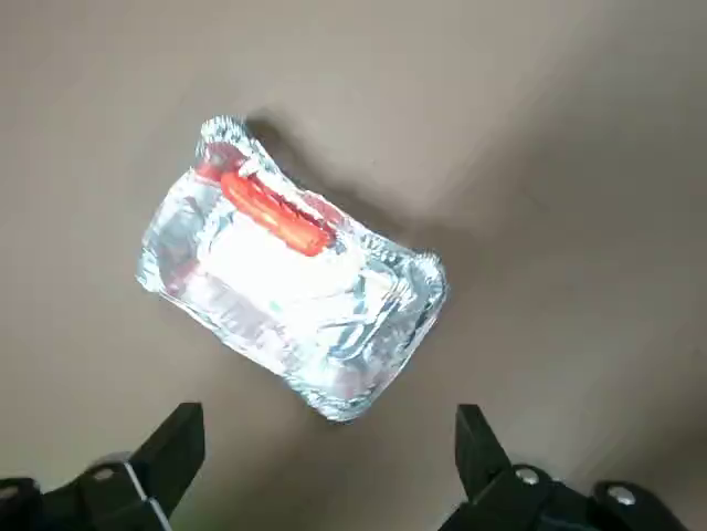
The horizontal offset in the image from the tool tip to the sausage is 0.057 metres left.
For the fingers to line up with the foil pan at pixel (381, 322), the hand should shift 0.026 metres right.
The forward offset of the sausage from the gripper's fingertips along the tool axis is 0.191 metres.
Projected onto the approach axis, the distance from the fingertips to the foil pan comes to 0.194 metres.
